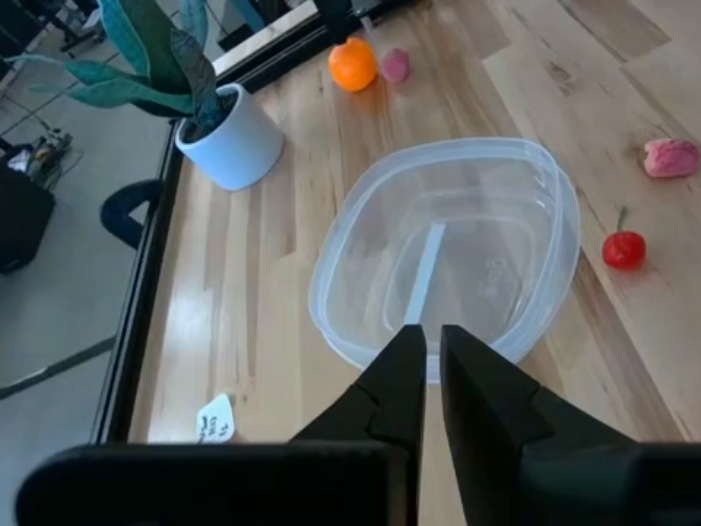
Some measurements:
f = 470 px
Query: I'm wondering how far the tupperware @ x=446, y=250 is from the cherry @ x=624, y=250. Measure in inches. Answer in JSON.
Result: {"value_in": 4.8}
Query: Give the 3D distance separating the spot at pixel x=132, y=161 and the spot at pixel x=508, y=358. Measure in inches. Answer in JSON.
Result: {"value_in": 134.6}
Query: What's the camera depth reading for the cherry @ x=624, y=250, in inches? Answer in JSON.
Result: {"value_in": 10.1}
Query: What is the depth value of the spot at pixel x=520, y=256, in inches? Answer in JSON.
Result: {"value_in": 12.0}
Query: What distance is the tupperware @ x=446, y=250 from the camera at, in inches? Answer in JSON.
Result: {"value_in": 13.4}
